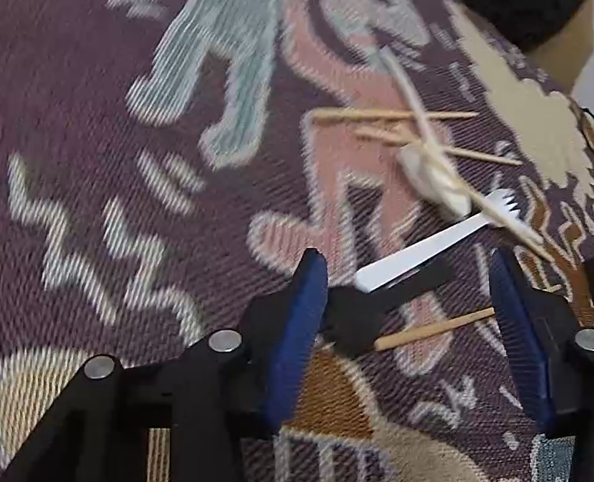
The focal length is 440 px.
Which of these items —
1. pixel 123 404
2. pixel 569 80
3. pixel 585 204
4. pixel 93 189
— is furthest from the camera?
pixel 569 80

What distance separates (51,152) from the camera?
0.522 feet

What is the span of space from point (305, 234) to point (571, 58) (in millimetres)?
634

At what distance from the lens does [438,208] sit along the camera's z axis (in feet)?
0.885

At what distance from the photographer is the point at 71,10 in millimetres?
184

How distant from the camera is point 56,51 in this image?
17.3 centimetres

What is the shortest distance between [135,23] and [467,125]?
0.270m

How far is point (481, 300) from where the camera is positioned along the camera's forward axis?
0.254m

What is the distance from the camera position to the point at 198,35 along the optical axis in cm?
22.4

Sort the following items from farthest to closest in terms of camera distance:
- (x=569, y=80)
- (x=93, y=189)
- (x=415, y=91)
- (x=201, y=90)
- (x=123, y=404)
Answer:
(x=569, y=80), (x=415, y=91), (x=201, y=90), (x=93, y=189), (x=123, y=404)

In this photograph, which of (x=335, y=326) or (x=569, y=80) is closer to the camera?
(x=335, y=326)

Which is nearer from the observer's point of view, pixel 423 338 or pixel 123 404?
pixel 123 404

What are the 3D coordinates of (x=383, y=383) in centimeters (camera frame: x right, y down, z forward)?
(3.6, 6.7, 19.3)

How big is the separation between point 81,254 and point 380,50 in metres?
0.269

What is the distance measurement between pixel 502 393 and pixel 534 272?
0.114 meters

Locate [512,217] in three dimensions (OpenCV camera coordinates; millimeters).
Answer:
(155, -13, 291)

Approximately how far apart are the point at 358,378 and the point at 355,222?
82 millimetres

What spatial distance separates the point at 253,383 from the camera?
0.080 m

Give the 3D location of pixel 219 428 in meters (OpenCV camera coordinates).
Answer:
(-0.014, 0.031, 0.068)

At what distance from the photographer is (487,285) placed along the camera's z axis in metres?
0.262

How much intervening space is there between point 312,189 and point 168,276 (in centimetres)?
9.1

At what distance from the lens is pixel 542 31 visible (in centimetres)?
54.0

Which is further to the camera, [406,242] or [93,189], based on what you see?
[406,242]
